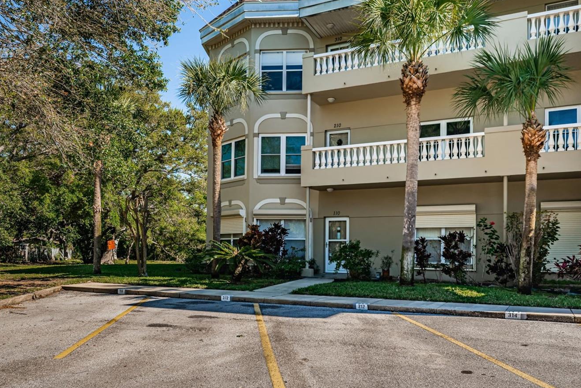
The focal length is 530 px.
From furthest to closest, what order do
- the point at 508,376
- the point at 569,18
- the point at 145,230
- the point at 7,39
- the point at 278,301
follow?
the point at 145,230
the point at 569,18
the point at 278,301
the point at 7,39
the point at 508,376

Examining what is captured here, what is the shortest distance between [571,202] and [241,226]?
12647 mm

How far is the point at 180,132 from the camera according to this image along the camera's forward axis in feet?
105

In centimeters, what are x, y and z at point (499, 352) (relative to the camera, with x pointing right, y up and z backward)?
(299, -227, -749)

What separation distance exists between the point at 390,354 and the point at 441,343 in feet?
3.90

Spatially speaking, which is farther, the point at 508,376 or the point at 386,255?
the point at 386,255

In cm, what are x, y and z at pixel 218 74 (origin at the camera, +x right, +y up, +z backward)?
(-248, 413, -1830)

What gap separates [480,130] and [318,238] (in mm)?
7509

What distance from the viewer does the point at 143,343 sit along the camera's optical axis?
8.28 meters

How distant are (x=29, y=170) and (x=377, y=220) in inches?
802

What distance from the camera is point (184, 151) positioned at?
32.1m

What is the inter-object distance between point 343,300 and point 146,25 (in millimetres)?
7750

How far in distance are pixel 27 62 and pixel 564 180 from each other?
15897 millimetres

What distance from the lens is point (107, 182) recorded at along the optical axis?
26.5m

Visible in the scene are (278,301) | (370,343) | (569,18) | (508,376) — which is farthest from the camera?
(569,18)

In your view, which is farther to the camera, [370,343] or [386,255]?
[386,255]

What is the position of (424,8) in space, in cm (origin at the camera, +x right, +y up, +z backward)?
(358, 495, -1414)

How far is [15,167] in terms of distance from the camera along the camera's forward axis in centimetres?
2954

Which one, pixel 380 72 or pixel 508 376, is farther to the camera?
pixel 380 72

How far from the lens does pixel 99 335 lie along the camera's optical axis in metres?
9.04

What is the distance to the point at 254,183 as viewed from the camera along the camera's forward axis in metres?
22.3

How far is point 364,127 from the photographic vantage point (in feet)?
69.8

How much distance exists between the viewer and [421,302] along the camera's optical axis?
12.4 meters
